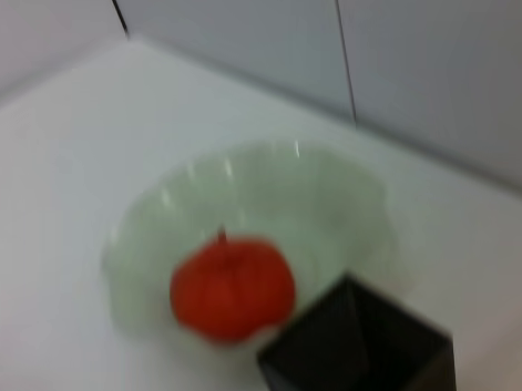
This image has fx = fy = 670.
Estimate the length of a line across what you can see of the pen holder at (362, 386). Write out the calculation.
Physical span: about 10.0 cm
Edge pixels: (258, 366), (454, 366)
Span in pixels = 454 - 258 = 196 px
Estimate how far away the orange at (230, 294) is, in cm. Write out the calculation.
Physical span: about 8.2 cm
Edge pixels: (190, 329), (280, 252)
Span in pixels = sqrt((280 - 190)^2 + (329 - 252)^2) = 118 px
Depth = focal length * physical span / span in pixels = 670 * 8.2 / 118 = 46.6 cm
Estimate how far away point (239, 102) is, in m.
0.729
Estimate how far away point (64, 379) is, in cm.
49.0
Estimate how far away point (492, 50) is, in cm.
50.1
